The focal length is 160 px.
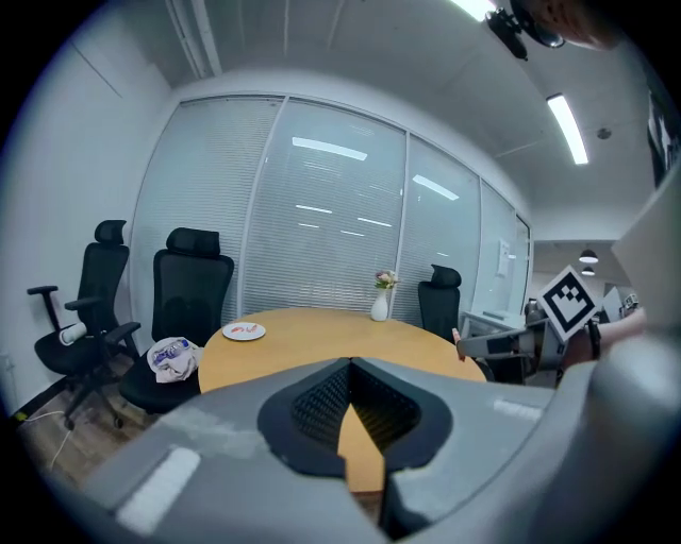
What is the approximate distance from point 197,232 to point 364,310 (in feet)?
4.088

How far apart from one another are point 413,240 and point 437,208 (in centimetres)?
42.9

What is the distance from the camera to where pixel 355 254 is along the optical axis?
1.107 m

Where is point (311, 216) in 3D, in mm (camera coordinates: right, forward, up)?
(-212, 1015, 386)

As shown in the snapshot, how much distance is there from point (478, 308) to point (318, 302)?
180.0 centimetres

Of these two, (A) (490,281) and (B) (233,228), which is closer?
(B) (233,228)

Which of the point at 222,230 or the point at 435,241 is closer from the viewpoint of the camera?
the point at 222,230

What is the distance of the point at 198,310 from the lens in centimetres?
72.7

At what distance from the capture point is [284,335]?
0.571m

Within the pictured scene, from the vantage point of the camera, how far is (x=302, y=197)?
99.0 cm

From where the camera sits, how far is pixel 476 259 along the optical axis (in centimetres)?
143.7

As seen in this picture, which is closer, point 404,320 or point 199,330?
point 199,330

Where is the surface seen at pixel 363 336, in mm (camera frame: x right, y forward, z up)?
(88, 675, -273)

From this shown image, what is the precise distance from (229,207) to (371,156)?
1.098m

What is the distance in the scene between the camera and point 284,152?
926mm

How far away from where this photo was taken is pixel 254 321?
63.9 cm

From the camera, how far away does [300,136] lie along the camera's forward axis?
93.7 cm

